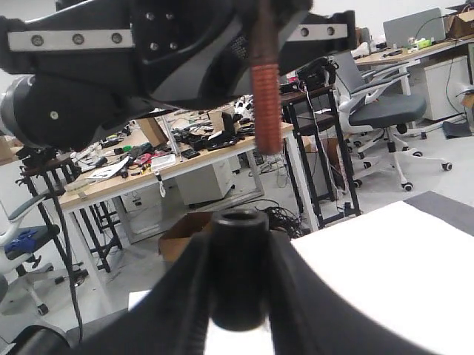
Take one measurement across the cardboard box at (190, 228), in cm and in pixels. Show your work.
True span ≈ 39.6 cm
Opposite edges: (161, 254), (209, 212)
Span in pixels = √((209 - 161)² + (254 - 212)²) = 64 px
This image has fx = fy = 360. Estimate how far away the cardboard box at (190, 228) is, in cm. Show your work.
Distance = focal length × true span / span in pixels = 360 × 39.6 / 64 = 222.8 cm
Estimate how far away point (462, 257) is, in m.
0.565
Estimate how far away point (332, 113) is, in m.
2.213
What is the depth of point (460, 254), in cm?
57.5
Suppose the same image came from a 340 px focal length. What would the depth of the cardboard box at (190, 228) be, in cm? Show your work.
Distance = focal length × true span / span in pixels = 340 × 39.6 / 64 = 210.4 cm
